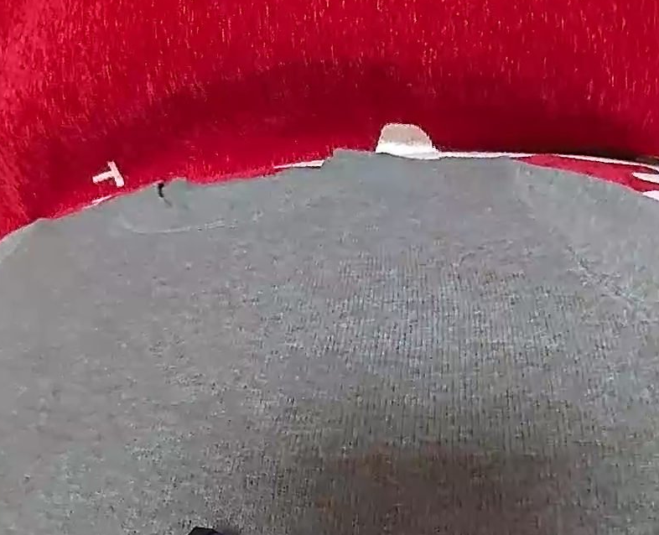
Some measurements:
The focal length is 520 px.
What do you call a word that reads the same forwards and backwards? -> A palindrome
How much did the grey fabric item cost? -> The photo can't tell.
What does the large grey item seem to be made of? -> It seems to be made of soft knitted fabric.
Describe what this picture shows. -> A grey piece of knitted cloth fills most of the view, with a bright red fuzzy surface behind it and a few small white patches along the edge between them.
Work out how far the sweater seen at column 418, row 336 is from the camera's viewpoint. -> 15.8 cm
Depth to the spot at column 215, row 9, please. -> 31.5 cm
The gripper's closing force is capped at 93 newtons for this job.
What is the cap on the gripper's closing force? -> 93 newtons
